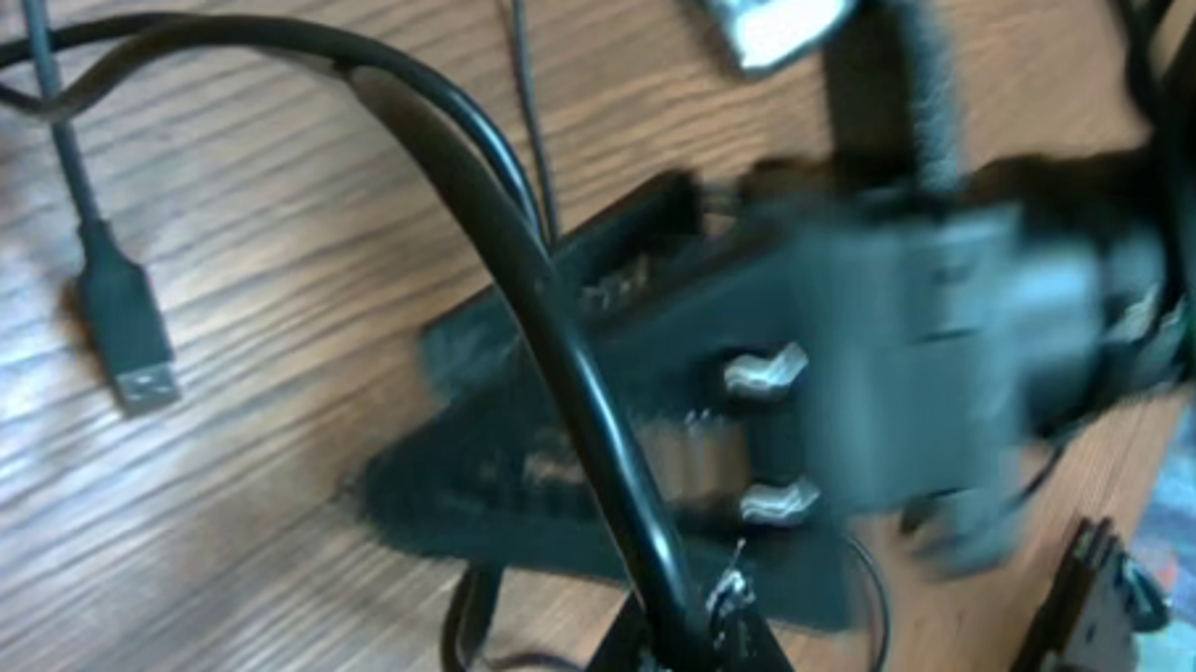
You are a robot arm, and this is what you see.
Operator: Please report the distance between the lens and the plug.
Robot: Looking through the camera, the plug is about 21.2 cm away.
Operator: What is the longest dimension of the plug?
Robot: The longest side of the plug is approximately 4.9 cm.
